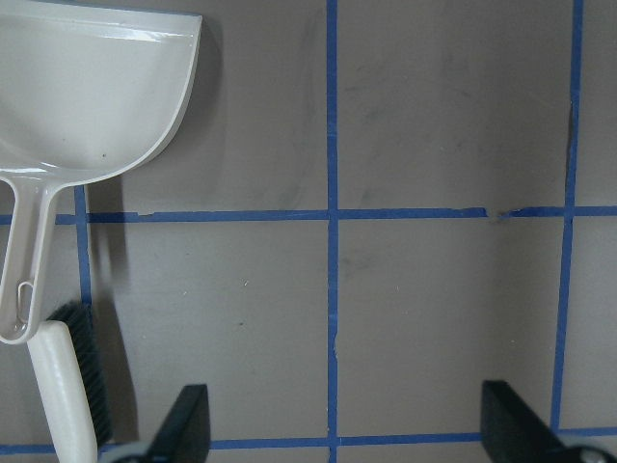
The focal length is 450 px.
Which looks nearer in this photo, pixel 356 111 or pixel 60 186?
pixel 60 186

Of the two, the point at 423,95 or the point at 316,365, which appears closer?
the point at 423,95

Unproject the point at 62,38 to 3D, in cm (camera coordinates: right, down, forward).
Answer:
(-23.4, -17.7, 41.1)

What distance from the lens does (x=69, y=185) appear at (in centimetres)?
39.1

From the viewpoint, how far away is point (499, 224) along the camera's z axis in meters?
0.452

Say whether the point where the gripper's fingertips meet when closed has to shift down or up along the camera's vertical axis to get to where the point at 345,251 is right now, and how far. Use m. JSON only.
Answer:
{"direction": "up", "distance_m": 0.037}

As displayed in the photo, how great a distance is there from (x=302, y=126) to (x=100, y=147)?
195mm

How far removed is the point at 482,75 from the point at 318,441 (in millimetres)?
409

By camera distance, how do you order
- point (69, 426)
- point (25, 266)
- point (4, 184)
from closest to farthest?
point (25, 266) → point (69, 426) → point (4, 184)

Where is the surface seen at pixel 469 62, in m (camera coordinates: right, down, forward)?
(0.151, -0.161, 0.432)

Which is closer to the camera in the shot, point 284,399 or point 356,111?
point 356,111

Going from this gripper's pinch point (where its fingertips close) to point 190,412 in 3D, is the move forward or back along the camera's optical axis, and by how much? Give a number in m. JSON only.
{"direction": "back", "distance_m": 0.035}

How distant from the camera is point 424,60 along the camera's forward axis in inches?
16.92

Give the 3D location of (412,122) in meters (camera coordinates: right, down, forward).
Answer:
(0.096, -0.103, 0.437)

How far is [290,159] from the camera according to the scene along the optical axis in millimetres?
436

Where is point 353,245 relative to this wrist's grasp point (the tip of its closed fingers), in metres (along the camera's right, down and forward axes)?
(0.029, -0.043, 0.289)

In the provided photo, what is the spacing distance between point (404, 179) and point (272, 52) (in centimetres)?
17.7

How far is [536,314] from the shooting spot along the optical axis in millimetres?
465

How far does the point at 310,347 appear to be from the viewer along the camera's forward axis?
0.460 m

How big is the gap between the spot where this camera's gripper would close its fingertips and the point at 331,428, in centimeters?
34.6

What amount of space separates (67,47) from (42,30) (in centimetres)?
2.5

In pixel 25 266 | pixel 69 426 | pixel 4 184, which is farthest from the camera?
pixel 4 184

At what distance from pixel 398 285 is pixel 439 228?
7.1 centimetres

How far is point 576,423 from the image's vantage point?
481mm

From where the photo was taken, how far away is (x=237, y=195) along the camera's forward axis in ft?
1.440

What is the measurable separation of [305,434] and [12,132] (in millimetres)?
418

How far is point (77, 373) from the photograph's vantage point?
0.400 metres
